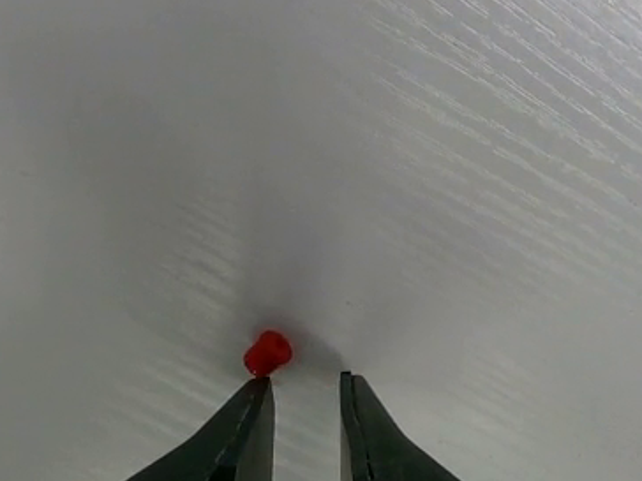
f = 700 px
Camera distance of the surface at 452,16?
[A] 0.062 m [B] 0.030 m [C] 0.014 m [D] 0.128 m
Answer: [D]
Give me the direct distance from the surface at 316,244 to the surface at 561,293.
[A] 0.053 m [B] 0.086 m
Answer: [A]
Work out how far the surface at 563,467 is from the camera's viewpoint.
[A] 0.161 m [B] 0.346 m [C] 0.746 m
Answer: [A]
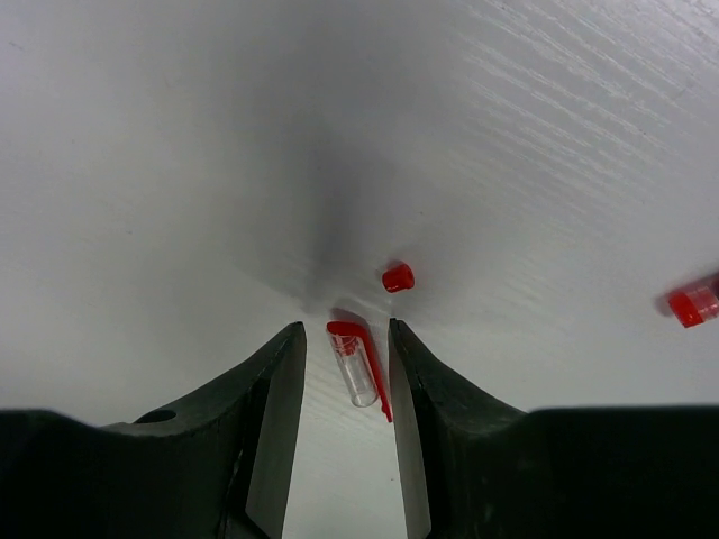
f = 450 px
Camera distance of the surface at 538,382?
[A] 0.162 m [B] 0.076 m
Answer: [A]
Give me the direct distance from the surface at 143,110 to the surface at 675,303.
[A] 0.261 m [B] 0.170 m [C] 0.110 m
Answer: [B]
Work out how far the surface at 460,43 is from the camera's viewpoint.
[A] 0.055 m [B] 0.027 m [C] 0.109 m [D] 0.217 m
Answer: [C]
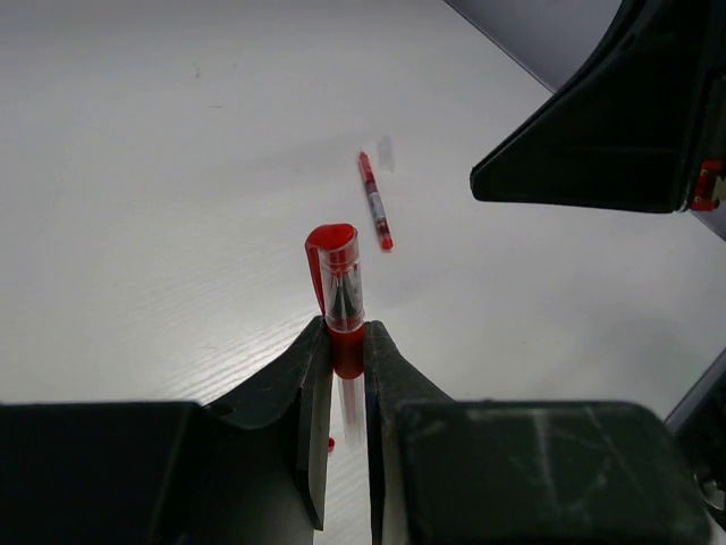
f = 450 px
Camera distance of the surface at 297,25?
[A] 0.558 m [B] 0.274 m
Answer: [A]
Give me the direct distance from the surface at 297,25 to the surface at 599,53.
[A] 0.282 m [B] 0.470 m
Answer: [B]
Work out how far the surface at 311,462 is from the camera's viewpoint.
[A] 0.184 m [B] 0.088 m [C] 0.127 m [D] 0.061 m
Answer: [B]
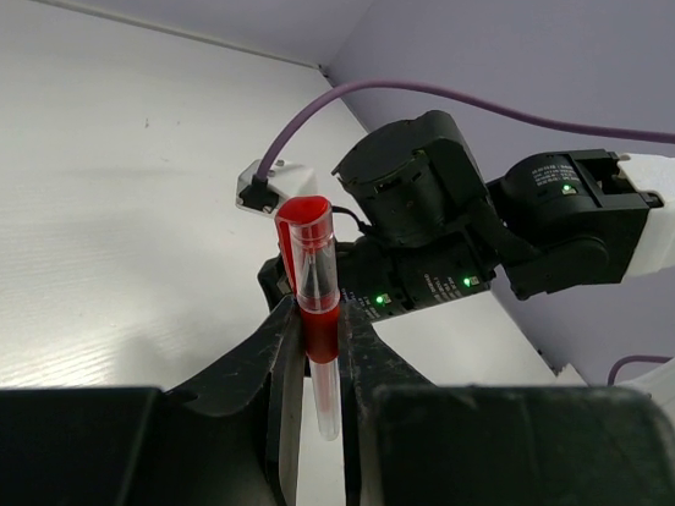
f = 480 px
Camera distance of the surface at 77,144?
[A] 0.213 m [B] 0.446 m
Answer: [B]
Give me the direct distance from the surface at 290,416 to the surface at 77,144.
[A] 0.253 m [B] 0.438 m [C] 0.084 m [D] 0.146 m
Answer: [B]
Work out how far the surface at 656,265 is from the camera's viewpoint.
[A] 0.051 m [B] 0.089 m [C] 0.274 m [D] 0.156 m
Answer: [C]
